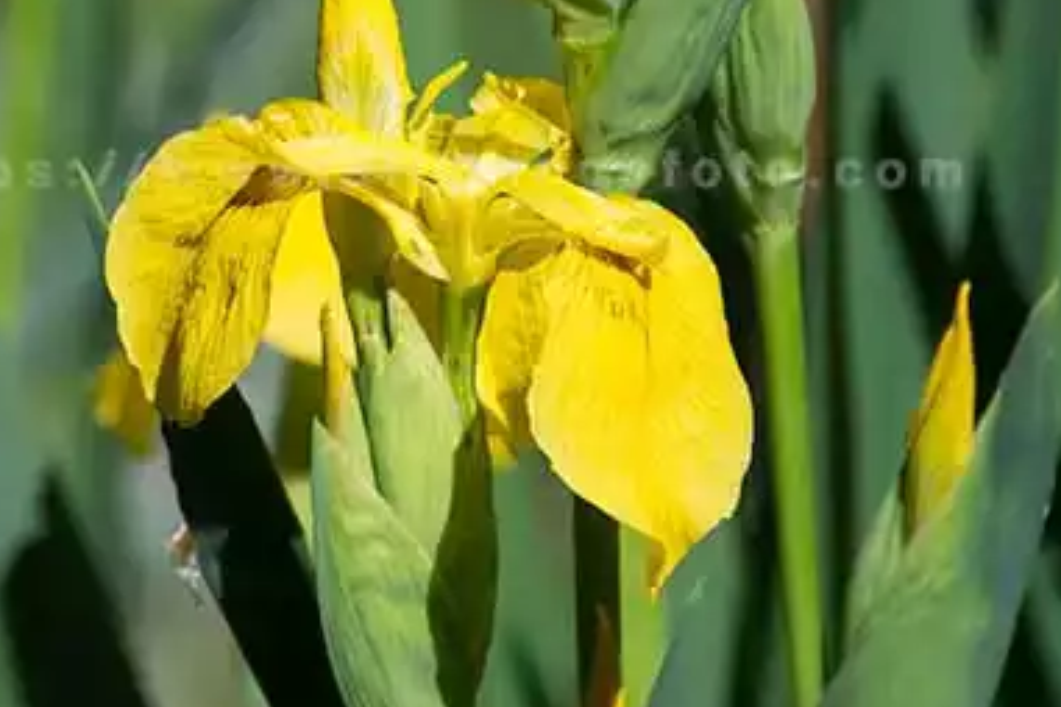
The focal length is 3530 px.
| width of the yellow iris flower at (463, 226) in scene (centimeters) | 8.6 |
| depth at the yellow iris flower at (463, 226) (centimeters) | 48.7 |
